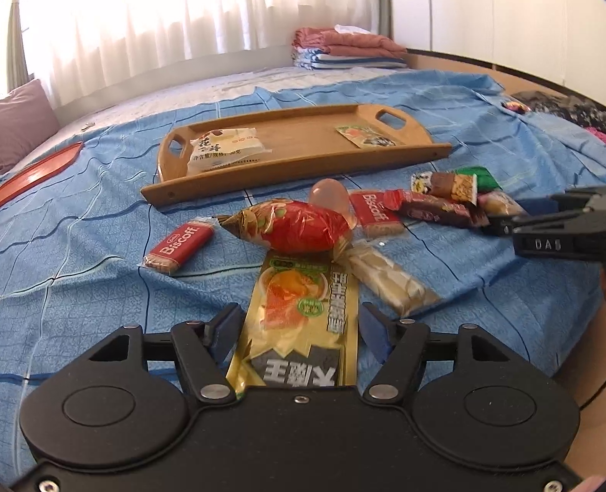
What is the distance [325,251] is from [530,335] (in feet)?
0.498

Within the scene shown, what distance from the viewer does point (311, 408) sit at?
5.6cm

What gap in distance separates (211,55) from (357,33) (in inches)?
32.66

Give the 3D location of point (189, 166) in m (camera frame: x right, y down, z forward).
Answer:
(-0.123, -0.086, 0.286)

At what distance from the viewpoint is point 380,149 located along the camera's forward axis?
1.005 feet

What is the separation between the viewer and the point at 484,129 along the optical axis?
0.439 meters

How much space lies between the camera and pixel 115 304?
0.558 ft

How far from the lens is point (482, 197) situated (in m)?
0.226

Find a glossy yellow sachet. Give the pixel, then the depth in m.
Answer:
[299,304], 0.156 m

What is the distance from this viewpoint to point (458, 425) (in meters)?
0.044

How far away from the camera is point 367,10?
1401 millimetres

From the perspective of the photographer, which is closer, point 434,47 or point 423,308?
point 423,308

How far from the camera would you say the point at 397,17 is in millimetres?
1249

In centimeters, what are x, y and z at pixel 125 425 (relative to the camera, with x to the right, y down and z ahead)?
(-3.7, 3.8, 4.2)

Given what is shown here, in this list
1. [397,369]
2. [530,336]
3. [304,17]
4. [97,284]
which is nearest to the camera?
[397,369]

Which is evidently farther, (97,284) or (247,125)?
(247,125)

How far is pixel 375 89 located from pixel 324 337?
0.825 m

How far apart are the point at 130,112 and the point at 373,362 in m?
1.180
